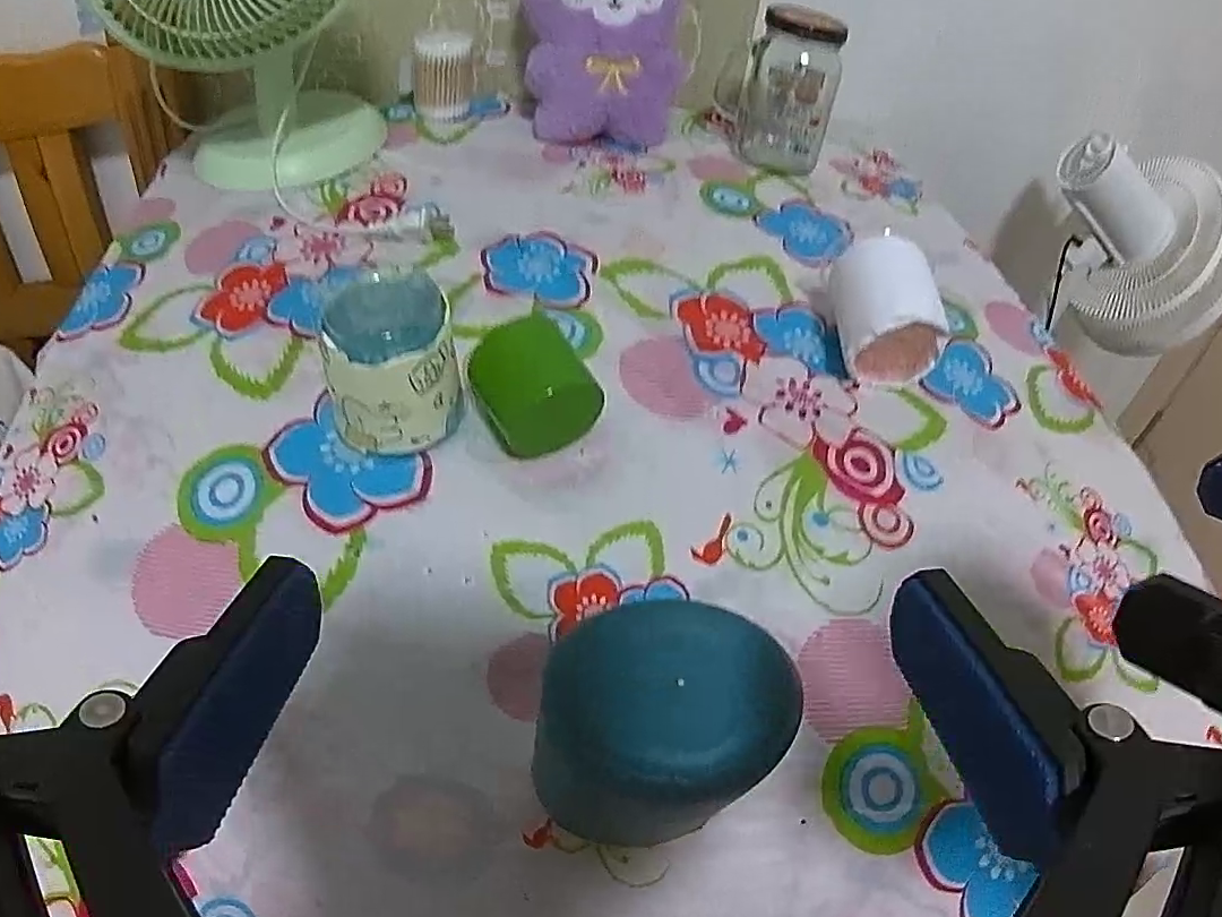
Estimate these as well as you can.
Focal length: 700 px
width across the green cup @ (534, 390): 5.1 centimetres
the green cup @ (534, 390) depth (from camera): 30.8 centimetres
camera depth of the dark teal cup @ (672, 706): 14.5 centimetres
